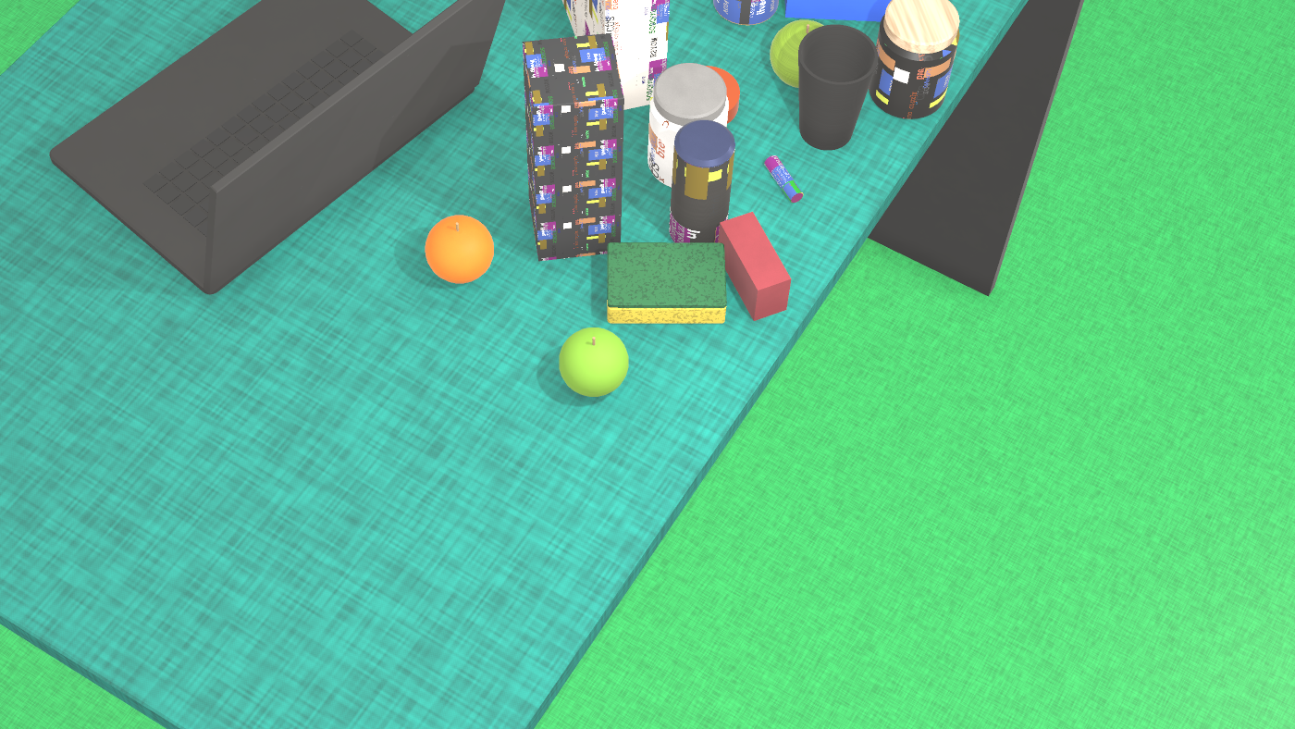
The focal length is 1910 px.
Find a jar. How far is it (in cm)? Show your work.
Pixel: (915, 56)
Endpoints: (876, 50), (952, 64)
Apparent span = √((952 − 876)² + (64 − 50)²) = 77 px
True span ≈ 7.2 cm
Distance = focal length × true span / apparent span = 1910 × 7.2 / 77 = 178.6 cm
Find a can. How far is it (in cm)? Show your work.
Pixel: (700, 181)
Endpoints: (672, 179), (731, 183)
Apparent span = √((731 − 672)² + (183 − 179)²) = 59 px
True span ≈ 5.2 cm
Distance = focal length × true span / apparent span = 1910 × 5.2 / 59 = 168.3 cm
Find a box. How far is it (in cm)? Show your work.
Pixel: (573, 144)
Endpoints: (527, 149), (623, 145)
Apparent span = √((623 − 527)² + (149 − 145)²) = 96 px
True span ≈ 8.1 cm
Distance = focal length × true span / apparent span = 1910 × 8.1 / 96 = 161.2 cm
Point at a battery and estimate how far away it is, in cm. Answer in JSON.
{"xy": [783, 179], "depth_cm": 178.9}
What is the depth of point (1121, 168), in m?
2.86
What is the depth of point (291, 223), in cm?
173.2
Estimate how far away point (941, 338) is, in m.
2.69
